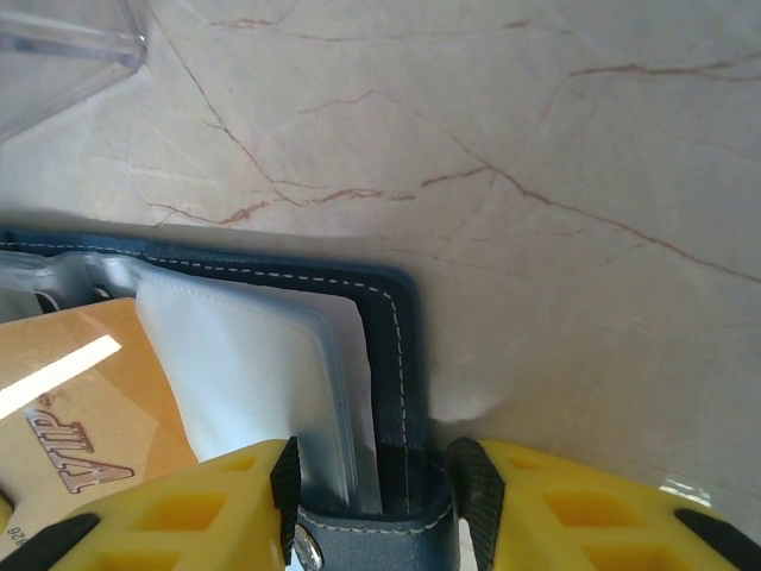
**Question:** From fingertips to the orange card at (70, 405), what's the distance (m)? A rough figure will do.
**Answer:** 0.07 meters.

